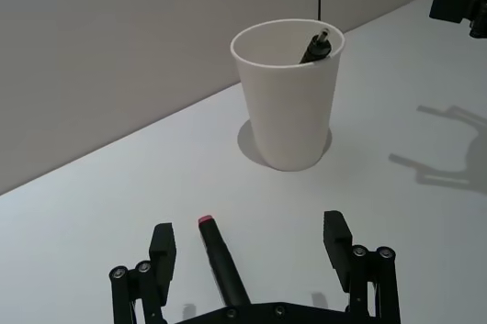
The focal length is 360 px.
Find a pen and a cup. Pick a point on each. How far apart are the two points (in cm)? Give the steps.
Pen: at (320, 46), depth ~ 24.0 cm
Cup: at (289, 94), depth ~ 26.3 cm
Offset in the image plane ~ 3.5 cm
Depth offset = 26.3 - 24.0 = 2.3 cm
Straight-line distance = sqrt(offset in the image plane**2 + depth offset**2) = sqrt(3.5**2 + 2.3**2) = 4.2 cm
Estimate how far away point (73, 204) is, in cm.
31.2
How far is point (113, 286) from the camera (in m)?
0.140
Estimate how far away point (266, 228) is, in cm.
27.0
